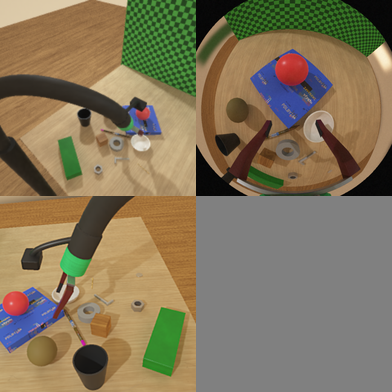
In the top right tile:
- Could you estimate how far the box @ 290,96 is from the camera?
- 15 centimeters
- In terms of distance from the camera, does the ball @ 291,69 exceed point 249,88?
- no
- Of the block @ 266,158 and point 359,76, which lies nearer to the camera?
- the block @ 266,158
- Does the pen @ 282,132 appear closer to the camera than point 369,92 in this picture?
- yes
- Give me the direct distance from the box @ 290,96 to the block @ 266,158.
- 17 centimeters
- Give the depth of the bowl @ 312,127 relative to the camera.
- 16 centimeters
